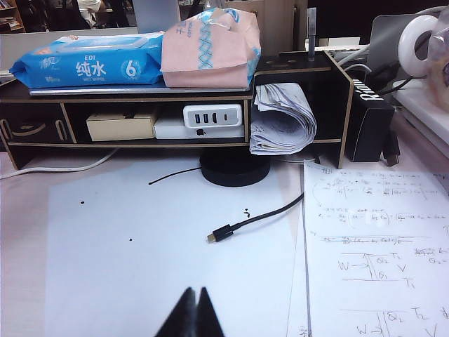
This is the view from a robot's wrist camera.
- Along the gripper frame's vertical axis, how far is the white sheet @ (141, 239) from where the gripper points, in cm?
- In the gripper's own frame, the vertical correction needed to align with the white sheet @ (141, 239) is 16.0 centimetres down.
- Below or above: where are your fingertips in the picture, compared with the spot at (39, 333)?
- The fingertips appear above the spot at (39, 333) in the picture.
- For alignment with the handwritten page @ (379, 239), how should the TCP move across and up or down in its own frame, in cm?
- The gripper should go 15.4 centimetres right and 14.5 centimetres down.
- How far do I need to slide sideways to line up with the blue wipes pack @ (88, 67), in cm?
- Around 17.6 centimetres left.
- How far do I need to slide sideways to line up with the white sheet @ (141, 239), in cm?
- Around 8.7 centimetres left.
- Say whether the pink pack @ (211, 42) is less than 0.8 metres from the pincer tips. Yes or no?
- Yes
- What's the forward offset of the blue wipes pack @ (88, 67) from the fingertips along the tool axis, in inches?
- Still 13.6 inches.
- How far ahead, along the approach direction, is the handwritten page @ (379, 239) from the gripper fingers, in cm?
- 17.4 centimetres along the approach axis.
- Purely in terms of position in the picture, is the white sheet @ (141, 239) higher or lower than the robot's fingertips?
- In the picture, the white sheet @ (141, 239) appears higher than the robot's fingertips.
